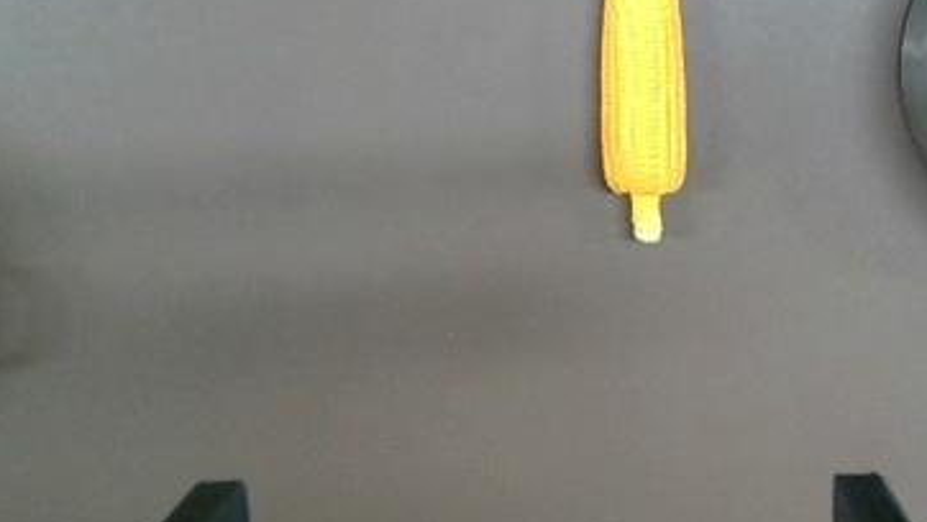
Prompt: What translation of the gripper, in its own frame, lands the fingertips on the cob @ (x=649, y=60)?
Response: right: 1.4 inches, up: 2.1 inches and forward: 16.3 inches

